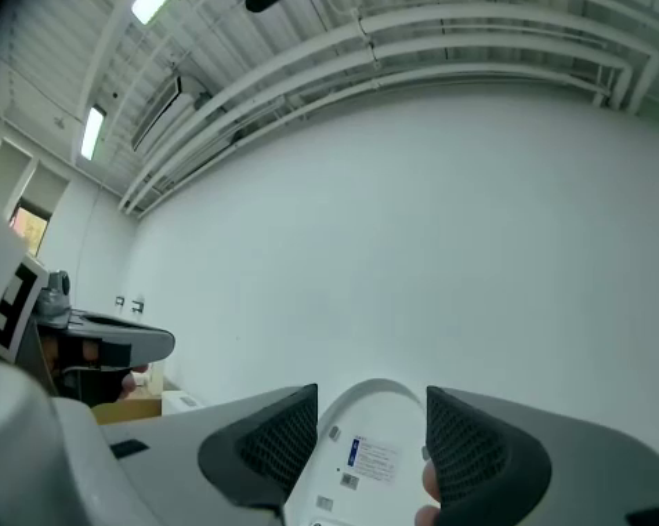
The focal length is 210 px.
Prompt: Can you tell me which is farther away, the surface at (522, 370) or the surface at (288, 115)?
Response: It would be the surface at (288, 115).

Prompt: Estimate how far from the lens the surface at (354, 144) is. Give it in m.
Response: It's 1.095m away.

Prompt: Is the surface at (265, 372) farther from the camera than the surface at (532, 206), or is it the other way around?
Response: The surface at (265, 372) is the more distant one.

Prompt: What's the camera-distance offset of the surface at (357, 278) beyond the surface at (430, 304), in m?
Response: My estimate is 0.164m.

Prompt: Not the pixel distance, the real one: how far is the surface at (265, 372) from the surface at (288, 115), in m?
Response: Close to 1.610m.

